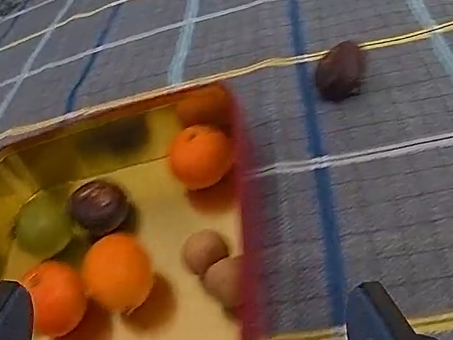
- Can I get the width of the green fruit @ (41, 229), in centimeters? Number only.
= 3.7
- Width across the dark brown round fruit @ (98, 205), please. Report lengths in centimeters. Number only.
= 3.4
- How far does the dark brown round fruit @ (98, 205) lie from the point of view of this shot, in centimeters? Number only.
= 28.8
